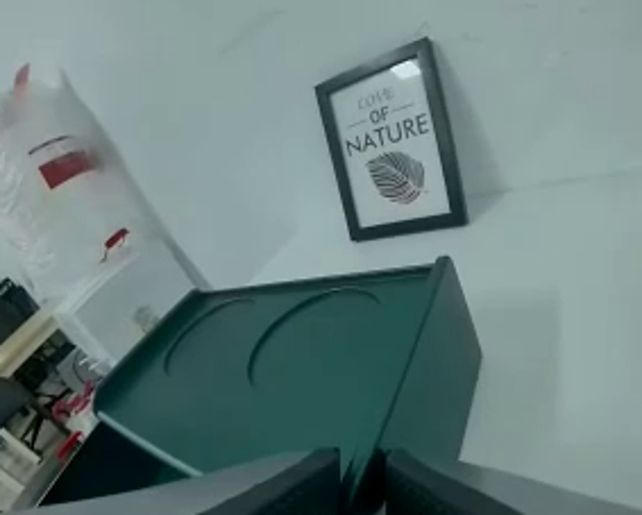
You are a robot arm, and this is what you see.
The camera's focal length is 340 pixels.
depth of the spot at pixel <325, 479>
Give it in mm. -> 89
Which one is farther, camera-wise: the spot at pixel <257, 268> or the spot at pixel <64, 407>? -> spot at pixel <64, 407>
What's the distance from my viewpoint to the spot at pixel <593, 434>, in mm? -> 127
